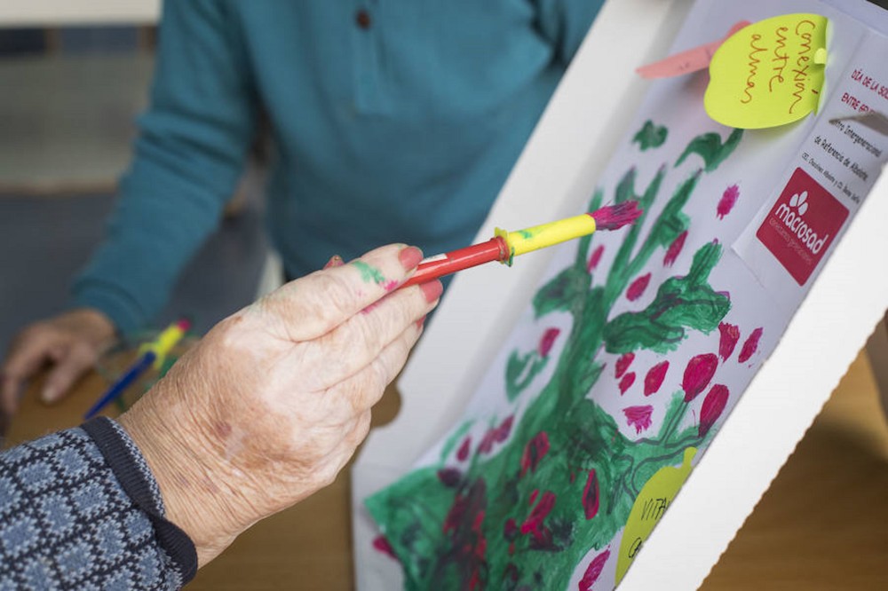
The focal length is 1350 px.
**Question:** What is the depth value of the yellow sticky note seen at <650, 509>? (in centimeters) A rough figure will do.
**Answer:** Approximately 56 cm.

**Question:** I'm wondering whether the paintbrush seen at <524, 241> is less wide than 2 cm. Answer yes or no.
**Answer:** yes

**Question:** need width of the green sticky note seen at <769, 72>
(in centimeters) A rough figure will do.
**Answer:** That'd be about 7 cm.

**Question:** Guess the length of the yellow sticky note seen at <650, 509>. (in centimeters) A rough figure will do.
**Answer:** That's around 6 cm.

